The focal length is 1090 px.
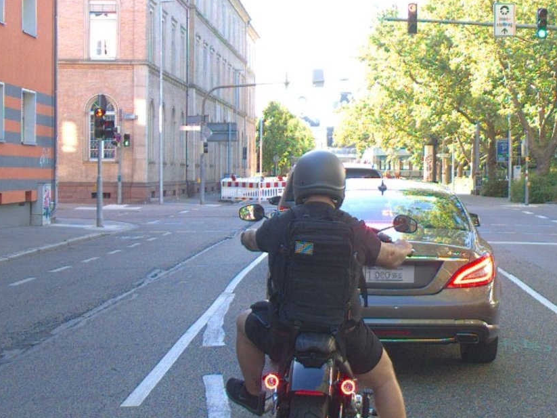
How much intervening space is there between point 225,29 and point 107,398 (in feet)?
230

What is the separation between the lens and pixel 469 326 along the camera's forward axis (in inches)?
308

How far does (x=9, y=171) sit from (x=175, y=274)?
12.0 metres

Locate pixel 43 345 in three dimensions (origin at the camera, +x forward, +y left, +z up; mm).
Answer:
(10290, 2144, -1185)

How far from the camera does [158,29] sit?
170 feet

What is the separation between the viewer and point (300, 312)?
16.1 feet

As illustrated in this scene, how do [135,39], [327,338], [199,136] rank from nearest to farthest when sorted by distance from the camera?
[327,338] < [135,39] < [199,136]

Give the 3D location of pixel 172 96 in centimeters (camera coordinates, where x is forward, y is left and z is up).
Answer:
(5589, 534, 543)

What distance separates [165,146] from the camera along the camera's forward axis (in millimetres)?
54276

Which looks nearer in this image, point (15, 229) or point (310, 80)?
point (15, 229)

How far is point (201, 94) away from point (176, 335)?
54.1 meters

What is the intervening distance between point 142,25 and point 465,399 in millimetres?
42567

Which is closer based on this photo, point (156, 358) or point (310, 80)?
point (156, 358)

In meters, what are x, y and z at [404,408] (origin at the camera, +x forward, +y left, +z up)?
(5.41, -0.62, -0.94)

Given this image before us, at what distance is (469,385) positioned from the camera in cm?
784

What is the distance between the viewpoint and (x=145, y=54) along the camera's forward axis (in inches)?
1913

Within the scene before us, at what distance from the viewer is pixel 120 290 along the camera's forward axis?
580 inches

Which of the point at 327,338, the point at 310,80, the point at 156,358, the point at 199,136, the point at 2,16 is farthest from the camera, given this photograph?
the point at 199,136

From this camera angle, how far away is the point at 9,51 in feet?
90.3

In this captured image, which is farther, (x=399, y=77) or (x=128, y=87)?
(x=399, y=77)

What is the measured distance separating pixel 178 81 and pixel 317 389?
175 feet

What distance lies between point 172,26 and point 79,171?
10.2 meters

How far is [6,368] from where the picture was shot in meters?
8.95
